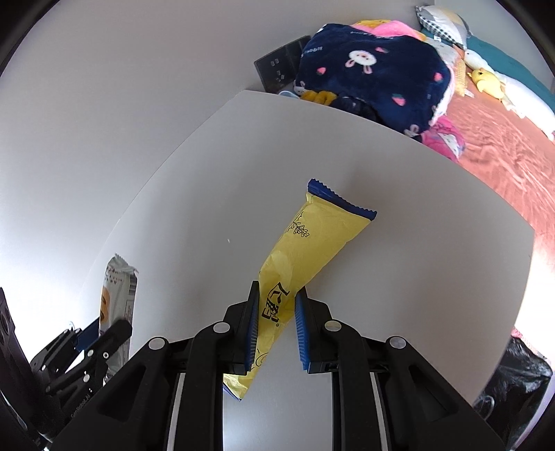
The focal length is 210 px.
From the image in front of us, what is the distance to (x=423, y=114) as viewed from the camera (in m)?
0.243

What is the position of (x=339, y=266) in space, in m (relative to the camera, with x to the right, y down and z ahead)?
(0.049, 0.027, 0.164)

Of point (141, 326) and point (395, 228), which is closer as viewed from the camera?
point (395, 228)

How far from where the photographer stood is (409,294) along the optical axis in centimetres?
13.8

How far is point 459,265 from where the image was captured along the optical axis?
0.429 ft

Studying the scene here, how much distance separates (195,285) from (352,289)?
144 millimetres

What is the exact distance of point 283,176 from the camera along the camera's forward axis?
8.39 inches

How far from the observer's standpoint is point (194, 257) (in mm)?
207

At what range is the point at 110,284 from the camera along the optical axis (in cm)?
13.3

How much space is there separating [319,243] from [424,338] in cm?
12.0

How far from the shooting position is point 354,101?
0.293 meters

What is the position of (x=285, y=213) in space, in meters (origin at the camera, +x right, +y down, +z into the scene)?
(0.008, -0.018, 0.196)

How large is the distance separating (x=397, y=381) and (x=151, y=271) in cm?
25.3

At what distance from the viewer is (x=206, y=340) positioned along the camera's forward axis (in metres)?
0.066

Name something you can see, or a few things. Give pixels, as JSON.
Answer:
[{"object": "black plastic bag", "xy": [513, 375]}]

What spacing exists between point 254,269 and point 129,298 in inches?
4.56

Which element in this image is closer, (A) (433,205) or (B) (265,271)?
(B) (265,271)

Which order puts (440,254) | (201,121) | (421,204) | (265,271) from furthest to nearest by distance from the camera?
(201,121)
(421,204)
(440,254)
(265,271)
